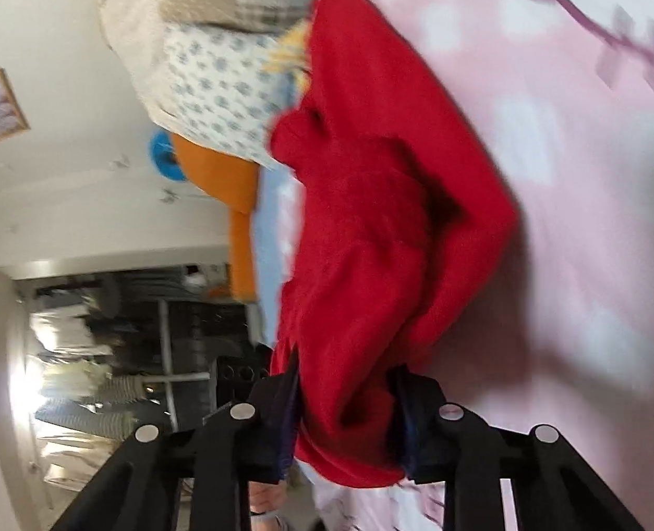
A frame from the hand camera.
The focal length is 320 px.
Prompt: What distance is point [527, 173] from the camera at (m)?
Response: It's 0.109 metres away.

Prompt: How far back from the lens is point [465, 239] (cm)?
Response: Roughly 11.8 centimetres from the viewpoint.

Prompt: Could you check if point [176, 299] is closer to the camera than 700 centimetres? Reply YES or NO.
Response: YES

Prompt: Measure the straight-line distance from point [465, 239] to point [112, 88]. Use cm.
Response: 151.0 centimetres

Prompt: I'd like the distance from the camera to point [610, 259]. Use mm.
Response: Somewhere near 73 millimetres.

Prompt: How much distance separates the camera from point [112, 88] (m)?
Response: Somewhere near 0.991 metres.

